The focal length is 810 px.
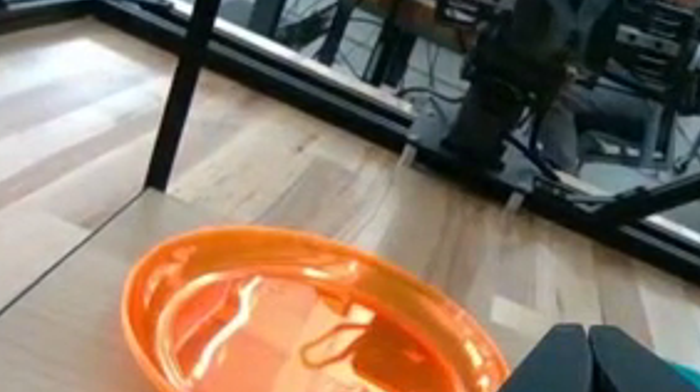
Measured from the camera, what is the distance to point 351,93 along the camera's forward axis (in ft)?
2.75

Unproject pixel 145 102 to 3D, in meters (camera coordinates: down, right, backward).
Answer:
(-0.071, -0.153, -0.671)

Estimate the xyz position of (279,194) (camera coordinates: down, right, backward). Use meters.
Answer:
(-0.001, -0.047, -0.602)

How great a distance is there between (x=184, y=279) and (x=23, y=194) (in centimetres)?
17.5

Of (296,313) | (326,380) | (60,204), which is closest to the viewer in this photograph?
(326,380)

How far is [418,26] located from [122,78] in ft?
3.91

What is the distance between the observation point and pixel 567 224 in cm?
76.9

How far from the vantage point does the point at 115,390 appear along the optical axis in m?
0.29

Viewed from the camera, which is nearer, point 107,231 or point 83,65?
point 107,231

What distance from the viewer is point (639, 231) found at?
76.8 centimetres

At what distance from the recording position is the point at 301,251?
0.39m

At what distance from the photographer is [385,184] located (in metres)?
0.70

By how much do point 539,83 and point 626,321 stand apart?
0.23 metres

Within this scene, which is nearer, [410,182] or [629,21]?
[629,21]

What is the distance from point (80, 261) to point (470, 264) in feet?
1.07

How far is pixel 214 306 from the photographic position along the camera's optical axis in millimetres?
346

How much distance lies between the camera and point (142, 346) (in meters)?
0.29

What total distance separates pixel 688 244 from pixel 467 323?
509mm

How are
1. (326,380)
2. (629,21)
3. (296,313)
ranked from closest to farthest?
1. (326,380)
2. (296,313)
3. (629,21)

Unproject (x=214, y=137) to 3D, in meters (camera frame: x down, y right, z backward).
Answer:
(-0.044, -0.099, -0.656)

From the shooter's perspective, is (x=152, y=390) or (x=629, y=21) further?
(x=629, y=21)

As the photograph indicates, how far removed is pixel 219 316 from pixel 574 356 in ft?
0.88

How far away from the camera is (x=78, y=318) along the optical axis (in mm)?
317
